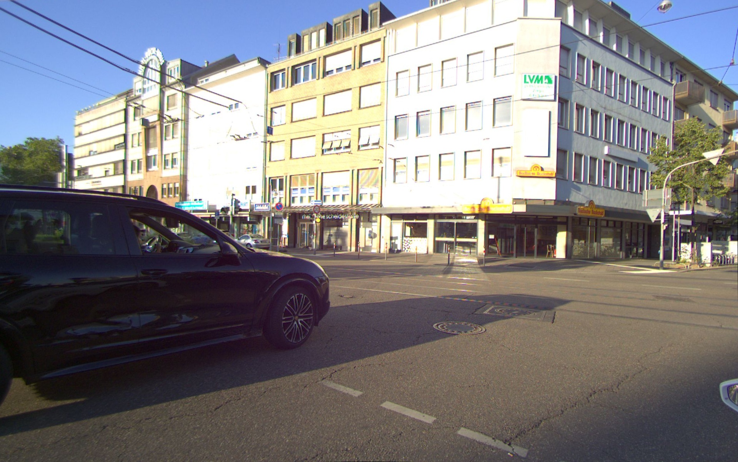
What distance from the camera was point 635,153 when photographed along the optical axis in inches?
1148

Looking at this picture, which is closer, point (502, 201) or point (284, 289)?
point (284, 289)

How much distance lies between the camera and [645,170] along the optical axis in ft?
98.7

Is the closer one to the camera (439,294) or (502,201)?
(439,294)

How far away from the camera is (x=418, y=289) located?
9.35m

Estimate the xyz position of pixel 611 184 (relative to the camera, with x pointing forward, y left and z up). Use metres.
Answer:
(27.23, -17.25, 3.43)

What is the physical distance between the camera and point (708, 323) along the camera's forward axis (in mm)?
6456

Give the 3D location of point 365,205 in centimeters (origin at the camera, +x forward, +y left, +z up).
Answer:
(2750, 43, 199)

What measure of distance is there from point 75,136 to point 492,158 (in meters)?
65.6

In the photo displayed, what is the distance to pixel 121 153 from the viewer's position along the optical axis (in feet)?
167

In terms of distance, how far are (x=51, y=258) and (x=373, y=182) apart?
87.3 feet

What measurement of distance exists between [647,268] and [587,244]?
624cm

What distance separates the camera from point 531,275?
13.9 m

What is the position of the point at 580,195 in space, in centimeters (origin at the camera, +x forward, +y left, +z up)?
(2500, -1377, 242)

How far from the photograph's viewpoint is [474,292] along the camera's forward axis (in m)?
9.02

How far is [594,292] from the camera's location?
960cm

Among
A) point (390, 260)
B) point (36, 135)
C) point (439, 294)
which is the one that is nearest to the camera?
point (439, 294)

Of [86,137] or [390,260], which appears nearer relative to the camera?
[390,260]

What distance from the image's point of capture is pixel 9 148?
6739cm

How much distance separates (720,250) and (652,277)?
69.0 ft

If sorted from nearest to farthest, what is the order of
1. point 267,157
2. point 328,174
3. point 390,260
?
point 390,260 → point 328,174 → point 267,157

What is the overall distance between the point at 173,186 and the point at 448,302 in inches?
1735

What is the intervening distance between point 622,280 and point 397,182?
17.1 m
